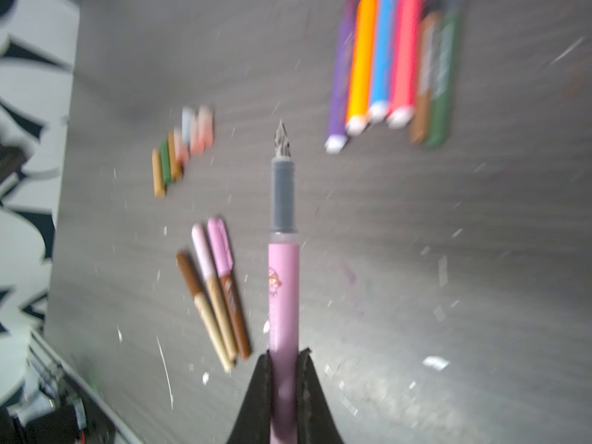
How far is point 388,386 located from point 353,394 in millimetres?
28

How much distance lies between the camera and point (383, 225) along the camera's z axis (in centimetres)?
19.2

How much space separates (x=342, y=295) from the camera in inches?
8.00

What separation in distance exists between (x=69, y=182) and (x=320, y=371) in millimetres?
620

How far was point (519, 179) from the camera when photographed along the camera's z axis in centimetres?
15.6

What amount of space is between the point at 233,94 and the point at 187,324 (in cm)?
25.8

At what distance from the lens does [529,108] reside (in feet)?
0.514

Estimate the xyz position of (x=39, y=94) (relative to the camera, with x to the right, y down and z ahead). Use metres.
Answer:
(-0.579, -0.270, 0.536)

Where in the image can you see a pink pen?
(283, 292)

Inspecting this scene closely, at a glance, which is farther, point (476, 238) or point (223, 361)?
point (223, 361)

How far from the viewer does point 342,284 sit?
0.204 m

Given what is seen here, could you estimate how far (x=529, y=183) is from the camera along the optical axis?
15.4 cm

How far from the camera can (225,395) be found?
0.835ft

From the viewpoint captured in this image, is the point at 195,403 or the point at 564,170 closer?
the point at 564,170

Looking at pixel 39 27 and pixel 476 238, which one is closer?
pixel 476 238

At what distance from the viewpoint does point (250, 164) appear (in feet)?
0.861

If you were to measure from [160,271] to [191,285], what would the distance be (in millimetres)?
81

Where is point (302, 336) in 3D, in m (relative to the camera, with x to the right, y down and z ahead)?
(0.005, 0.094, 0.217)
